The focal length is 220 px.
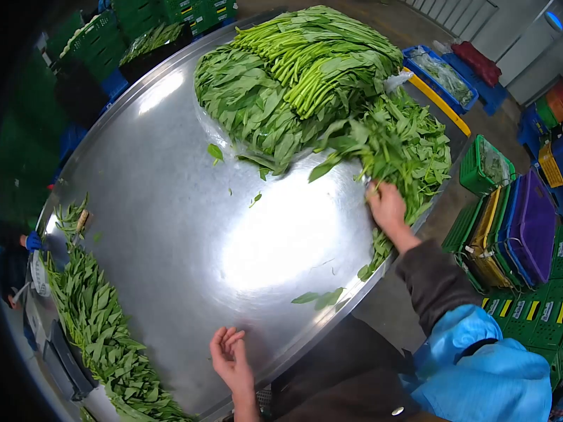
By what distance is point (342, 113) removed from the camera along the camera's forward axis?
530mm

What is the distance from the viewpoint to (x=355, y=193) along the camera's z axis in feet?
1.72

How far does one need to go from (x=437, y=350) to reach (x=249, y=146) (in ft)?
1.77

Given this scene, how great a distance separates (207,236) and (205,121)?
1.020ft

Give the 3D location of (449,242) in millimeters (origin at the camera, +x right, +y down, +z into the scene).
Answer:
(1216, 239, 1230)

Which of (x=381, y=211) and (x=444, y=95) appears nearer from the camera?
(x=381, y=211)

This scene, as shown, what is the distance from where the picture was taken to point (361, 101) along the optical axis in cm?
55.4

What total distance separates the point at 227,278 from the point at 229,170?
0.887ft

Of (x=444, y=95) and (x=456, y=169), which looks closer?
(x=444, y=95)

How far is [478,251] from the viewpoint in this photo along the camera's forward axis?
2.752ft

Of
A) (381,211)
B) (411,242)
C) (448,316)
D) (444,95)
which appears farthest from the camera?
(444,95)

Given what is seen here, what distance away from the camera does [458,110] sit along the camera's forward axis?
1.02m

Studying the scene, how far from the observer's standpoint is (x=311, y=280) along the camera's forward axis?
47.7 centimetres

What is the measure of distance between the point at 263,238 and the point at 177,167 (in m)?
0.32

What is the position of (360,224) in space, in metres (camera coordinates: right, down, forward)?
(0.190, 0.033, 0.503)

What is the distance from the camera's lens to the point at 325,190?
1.724ft

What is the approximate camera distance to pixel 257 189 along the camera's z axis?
536mm

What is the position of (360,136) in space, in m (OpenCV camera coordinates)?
(0.190, -0.188, 0.491)

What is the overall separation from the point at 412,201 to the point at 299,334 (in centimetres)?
42.1

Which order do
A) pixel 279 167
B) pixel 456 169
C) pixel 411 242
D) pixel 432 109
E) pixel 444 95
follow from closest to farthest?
pixel 411 242 < pixel 279 167 < pixel 432 109 < pixel 444 95 < pixel 456 169

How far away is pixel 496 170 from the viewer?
48.02 inches

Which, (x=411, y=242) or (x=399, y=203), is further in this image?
(x=399, y=203)

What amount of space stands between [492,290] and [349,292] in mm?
1335
